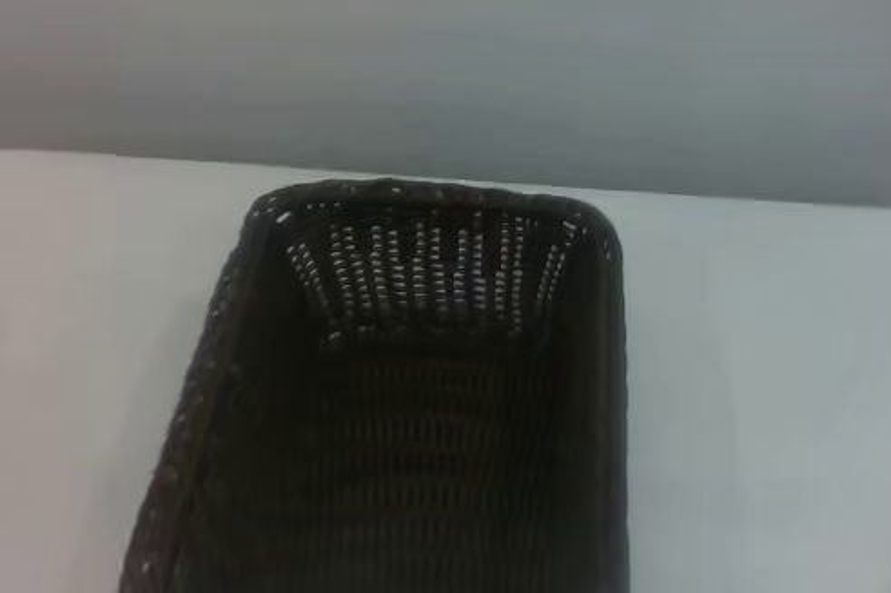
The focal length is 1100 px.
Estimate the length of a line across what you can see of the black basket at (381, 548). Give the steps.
True span ≈ 19.9 cm
Opposite edges: (160, 457), (625, 457)
Span in the image = 625 - 160 = 465 px
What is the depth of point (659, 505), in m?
0.597
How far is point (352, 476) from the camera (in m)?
0.569
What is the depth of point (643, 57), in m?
0.757
